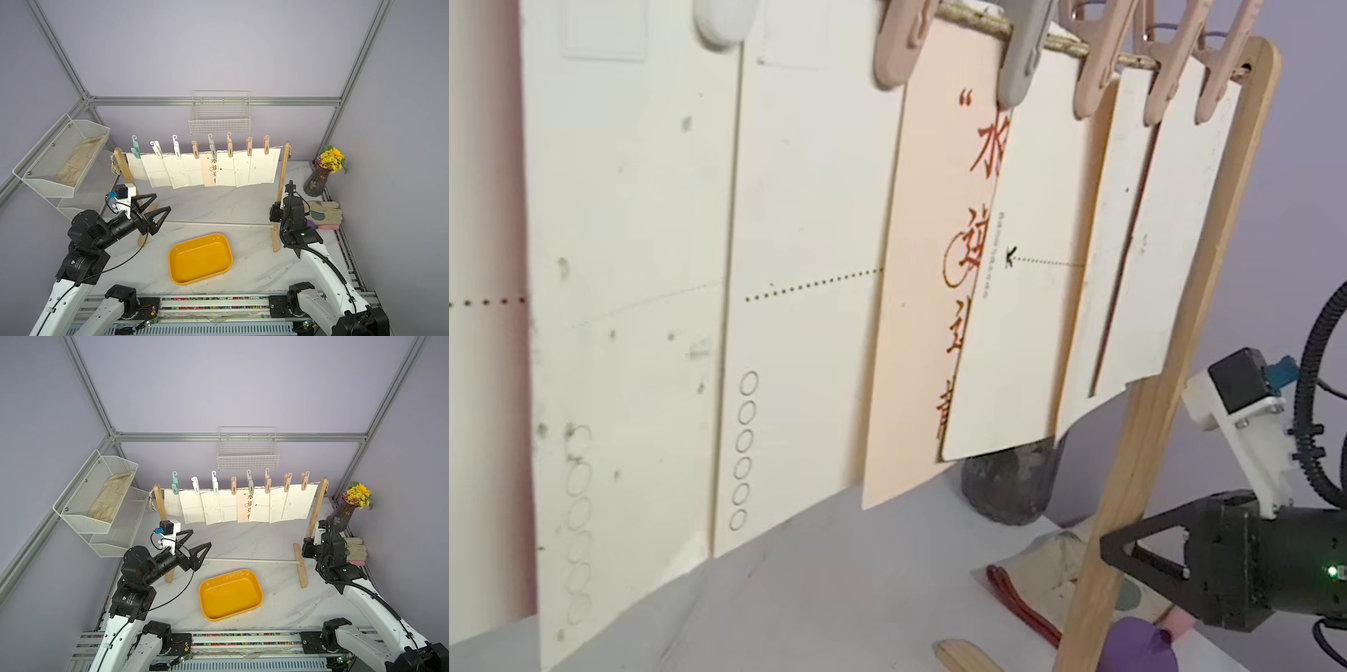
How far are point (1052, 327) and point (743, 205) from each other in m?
0.187

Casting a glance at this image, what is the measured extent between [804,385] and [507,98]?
0.108 meters

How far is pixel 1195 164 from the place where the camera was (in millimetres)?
415

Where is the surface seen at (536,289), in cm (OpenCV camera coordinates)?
(-6.9, -0.8, 14.9)

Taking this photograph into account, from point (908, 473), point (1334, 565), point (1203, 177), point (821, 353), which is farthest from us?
point (1203, 177)

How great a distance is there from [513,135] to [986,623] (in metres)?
0.614

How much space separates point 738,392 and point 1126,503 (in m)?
0.371

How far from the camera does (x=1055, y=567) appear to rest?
0.754 m

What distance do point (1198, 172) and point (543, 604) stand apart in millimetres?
375

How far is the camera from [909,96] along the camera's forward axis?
0.230 metres

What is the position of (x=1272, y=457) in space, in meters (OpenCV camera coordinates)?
(0.207, 0.065, 0.423)

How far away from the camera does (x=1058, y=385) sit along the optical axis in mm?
361

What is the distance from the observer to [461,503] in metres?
0.154

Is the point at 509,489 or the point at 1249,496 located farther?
the point at 1249,496

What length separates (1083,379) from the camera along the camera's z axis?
38.0 cm

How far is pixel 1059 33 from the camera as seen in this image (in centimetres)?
28.5

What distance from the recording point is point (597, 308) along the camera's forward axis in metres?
0.162

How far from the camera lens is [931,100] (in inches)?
9.36

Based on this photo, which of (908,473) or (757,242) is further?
(908,473)

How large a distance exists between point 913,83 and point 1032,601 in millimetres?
572

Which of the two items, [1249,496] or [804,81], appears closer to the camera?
[804,81]

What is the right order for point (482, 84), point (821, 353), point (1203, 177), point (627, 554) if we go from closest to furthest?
1. point (482, 84)
2. point (627, 554)
3. point (821, 353)
4. point (1203, 177)

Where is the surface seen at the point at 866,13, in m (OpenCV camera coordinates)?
(-0.008, -0.076, 0.209)
